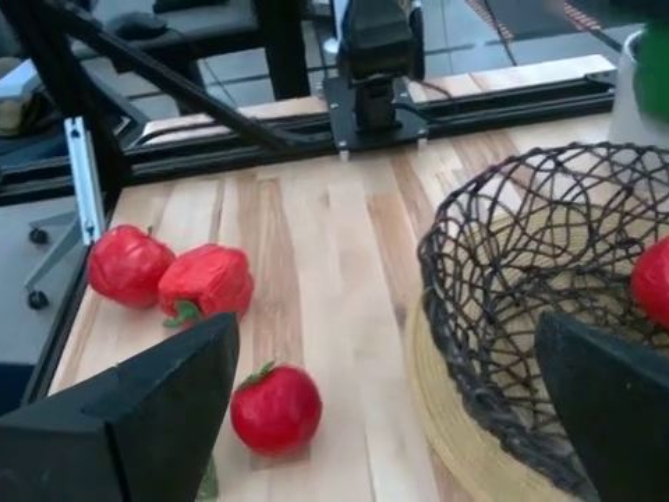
[request] Work out how far the spot at pixel (560, 257) is from the camera's viewpoint. Use cm. No need to be exact.
[reply] Depth: 45 centimeters.
[request] Camera-to-spot at pixel (600, 190) range, in cm? No need to be exact.
[reply] About 49 centimeters from the camera.
[request] Need depth of the spot at pixel (397, 384) from the camera. Use cm. No need to be exact.
[reply] Estimated at 38 centimeters.
[request] Is the spot at pixel (636, 336) at less than 20 centimeters from the camera? Write 1 for yes and 0 for no.
[reply] 0
[request] the spot at pixel (604, 410) or the spot at pixel (279, 283) nearer to camera
[reply] Should be the spot at pixel (604, 410).
